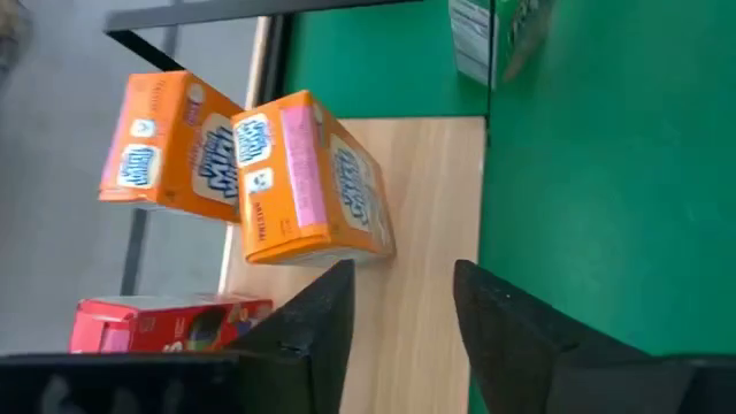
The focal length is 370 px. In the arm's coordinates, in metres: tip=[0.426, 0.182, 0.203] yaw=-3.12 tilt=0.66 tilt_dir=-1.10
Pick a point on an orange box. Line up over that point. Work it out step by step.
Orange box: at (311, 177)
Going straight down, the gripper lands at: (467, 290)
Offset right in the image ≈ -0.045 m
Offset up in the image ≈ 0.043 m
Image right, in the arm's axes = (cos(yaw), sin(yaw)) = (cos(-3.12), sin(-3.12)) = (-1.000, -0.022)
Image up, in the arm's axes = (-sin(yaw), cos(yaw)) = (0.022, -1.000)
Move = offset right × image right + offset up × image up = -0.045 × (-1.000, -0.022) + 0.043 × (0.022, -1.000) = (0.046, -0.042) m
Target = tip + move = (0.426, 0.182) + (0.046, -0.042) = (0.472, 0.140) m
Distance to move = √(0.046² + (-0.042)²) = 0.062 m
Lined up already (within 0.02 m)? 0.062 ≥ 0.02, so no
